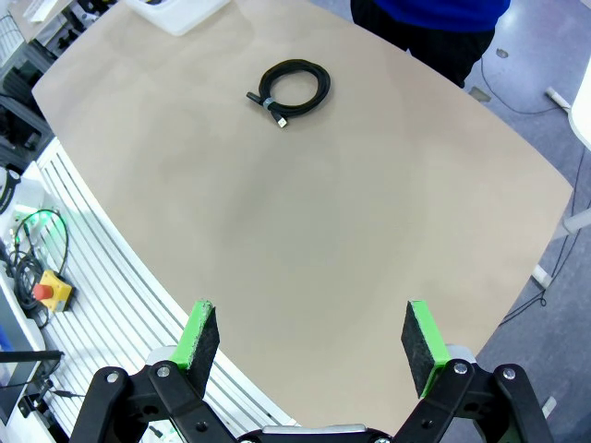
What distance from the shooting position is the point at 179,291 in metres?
0.502

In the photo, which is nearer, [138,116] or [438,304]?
[438,304]

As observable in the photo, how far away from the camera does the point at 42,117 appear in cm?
156.4

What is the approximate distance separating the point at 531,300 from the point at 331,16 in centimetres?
136.3

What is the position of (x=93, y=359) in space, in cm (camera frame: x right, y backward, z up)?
(-47.3, -64.2, -30.7)

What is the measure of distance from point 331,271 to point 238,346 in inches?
6.89

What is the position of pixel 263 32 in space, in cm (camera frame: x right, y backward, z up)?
(-6.9, -60.9, 39.9)

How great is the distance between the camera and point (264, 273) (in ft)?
1.613

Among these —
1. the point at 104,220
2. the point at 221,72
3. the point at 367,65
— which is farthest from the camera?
the point at 104,220

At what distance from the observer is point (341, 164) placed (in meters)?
0.518

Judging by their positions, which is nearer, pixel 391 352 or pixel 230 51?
pixel 391 352

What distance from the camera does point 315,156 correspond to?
1.728 ft

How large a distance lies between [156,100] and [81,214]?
14.58 inches

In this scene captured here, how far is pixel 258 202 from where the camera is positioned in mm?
520

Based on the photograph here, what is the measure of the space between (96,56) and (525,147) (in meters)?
0.984

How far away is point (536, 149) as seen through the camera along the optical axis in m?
1.355

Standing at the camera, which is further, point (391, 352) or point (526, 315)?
point (526, 315)

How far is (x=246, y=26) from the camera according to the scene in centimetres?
62.1

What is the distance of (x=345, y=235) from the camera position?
49.0cm

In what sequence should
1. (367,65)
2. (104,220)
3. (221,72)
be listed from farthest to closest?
(104,220), (221,72), (367,65)

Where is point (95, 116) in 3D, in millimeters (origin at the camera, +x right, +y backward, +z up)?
(-442, -619, 243)

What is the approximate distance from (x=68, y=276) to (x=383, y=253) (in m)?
0.736

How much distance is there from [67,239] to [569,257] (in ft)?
6.350
